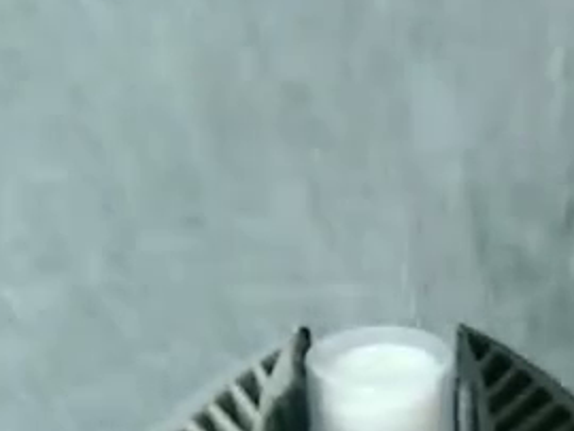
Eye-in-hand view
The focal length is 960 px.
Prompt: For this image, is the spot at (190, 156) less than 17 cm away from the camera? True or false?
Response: False

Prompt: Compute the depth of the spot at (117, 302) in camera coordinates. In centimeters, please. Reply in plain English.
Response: From the look of it, the spot at (117, 302) is 25.4 cm from the camera.

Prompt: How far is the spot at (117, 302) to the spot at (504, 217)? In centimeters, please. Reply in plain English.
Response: From the spot at (117, 302) to the spot at (504, 217) it is 10.1 cm.

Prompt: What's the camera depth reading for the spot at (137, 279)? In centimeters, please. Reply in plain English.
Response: The camera depth at the spot at (137, 279) is 25.5 cm.

